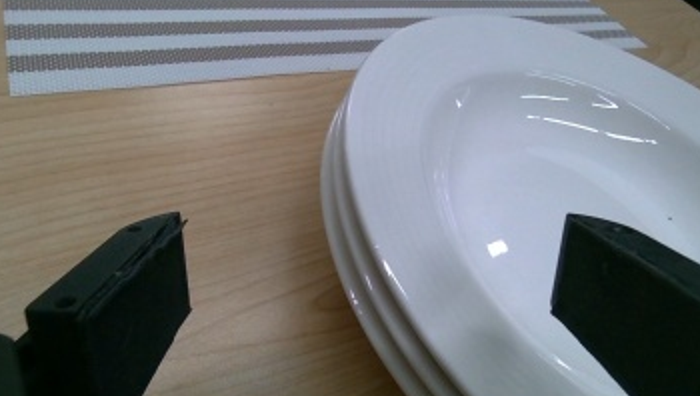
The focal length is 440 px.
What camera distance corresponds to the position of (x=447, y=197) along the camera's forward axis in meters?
0.154

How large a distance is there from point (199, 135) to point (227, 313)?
80mm

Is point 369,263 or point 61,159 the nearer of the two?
point 369,263

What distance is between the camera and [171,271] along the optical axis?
0.268 feet

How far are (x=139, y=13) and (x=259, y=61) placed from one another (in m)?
0.066

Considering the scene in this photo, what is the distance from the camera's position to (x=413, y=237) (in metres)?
0.114

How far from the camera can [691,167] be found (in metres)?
0.195

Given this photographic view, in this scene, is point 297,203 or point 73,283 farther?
point 297,203

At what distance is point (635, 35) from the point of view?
15.64 inches

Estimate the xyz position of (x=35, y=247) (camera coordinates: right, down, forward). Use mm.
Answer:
(-100, 16, 133)

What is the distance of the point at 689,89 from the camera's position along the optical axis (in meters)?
0.214

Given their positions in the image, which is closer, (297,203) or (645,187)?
(297,203)

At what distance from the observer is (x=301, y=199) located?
0.174 m

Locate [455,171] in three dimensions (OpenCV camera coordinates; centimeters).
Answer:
(4.0, -1.0, 16.7)

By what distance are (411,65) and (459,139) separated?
3.5 cm

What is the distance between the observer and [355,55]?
249 millimetres

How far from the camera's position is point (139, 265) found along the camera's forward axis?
0.072 m

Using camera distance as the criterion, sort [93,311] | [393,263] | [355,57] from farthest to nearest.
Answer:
[355,57] → [393,263] → [93,311]

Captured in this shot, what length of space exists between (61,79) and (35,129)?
0.098 ft

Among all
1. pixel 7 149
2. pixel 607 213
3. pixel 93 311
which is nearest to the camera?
pixel 93 311

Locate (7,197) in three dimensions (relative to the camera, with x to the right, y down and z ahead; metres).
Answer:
(-0.115, 0.000, 0.140)

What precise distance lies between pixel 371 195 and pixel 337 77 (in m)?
0.132
